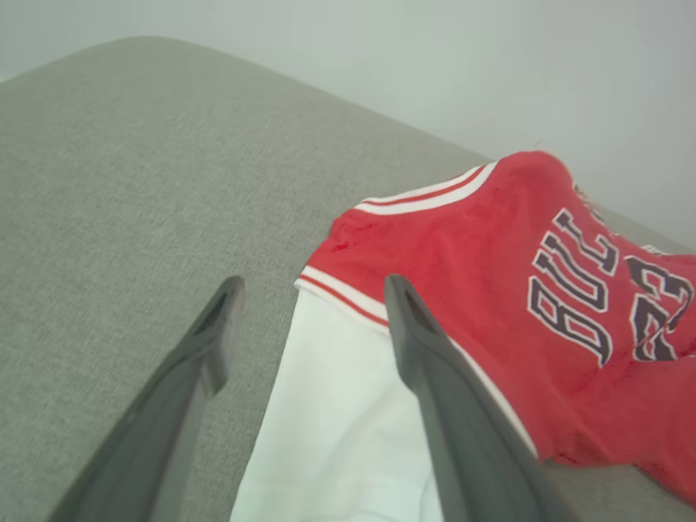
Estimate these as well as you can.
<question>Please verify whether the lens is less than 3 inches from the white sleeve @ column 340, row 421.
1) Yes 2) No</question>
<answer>2</answer>
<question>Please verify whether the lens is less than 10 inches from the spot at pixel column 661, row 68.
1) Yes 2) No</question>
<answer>2</answer>
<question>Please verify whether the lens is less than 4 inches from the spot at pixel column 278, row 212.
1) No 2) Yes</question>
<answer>1</answer>
